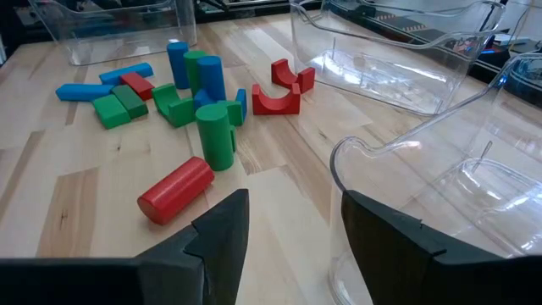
TCP correction for the blue cylinder at 209,63 ... 0.095 metres left, 0.042 metres up
TCP correction for the blue block at 78,92 ... 0.290 metres left, 0.003 metres up
TCP correction for the red cylinder at 163,202 ... 0.104 metres left, 0.058 metres down
the red arch block at 284,105 side-to-side offset from the gripper axis ... 0.002 metres left
remaining stroke from the gripper tips to the blue block at 78,92 ... 0.287 metres
the blue cylinder at 209,63 approach depth from the gripper tips ... 0.257 metres
the red cylinder at 163,202 forward distance from tips along the gripper's axis ... 0.096 metres
